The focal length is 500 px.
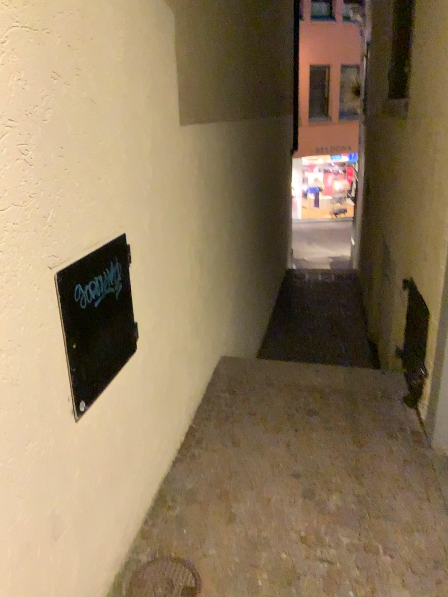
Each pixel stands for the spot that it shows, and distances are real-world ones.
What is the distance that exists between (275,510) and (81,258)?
1471mm

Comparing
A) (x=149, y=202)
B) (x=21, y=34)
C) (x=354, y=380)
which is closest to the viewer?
(x=21, y=34)

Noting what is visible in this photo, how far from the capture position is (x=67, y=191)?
150cm

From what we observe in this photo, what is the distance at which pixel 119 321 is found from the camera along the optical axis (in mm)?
1943

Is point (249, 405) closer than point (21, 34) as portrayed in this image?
No

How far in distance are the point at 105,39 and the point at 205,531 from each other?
200 cm

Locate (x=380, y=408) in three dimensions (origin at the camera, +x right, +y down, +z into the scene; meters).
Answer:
(0.96, 0.71, 3.03)

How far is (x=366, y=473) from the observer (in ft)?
8.15

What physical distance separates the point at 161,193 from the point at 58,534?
148cm

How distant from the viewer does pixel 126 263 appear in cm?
197

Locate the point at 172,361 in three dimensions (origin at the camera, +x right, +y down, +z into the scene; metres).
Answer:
(-0.27, 0.37, 2.63)

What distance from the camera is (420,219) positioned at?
9.91ft

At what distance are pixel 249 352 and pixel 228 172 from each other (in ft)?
5.79

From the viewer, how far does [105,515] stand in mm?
1930

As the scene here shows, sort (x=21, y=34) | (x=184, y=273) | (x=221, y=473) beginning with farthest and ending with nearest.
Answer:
(x=184, y=273) > (x=221, y=473) > (x=21, y=34)

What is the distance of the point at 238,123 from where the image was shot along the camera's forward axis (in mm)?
4355

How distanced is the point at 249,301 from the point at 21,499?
3645 millimetres

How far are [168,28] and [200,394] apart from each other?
82.9 inches

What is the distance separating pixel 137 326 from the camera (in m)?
2.13

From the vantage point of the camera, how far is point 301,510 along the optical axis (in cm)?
227

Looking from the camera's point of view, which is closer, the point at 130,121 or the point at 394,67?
the point at 130,121

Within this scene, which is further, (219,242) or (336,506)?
(219,242)

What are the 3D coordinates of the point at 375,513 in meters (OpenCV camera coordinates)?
(0.69, 1.00, 2.24)
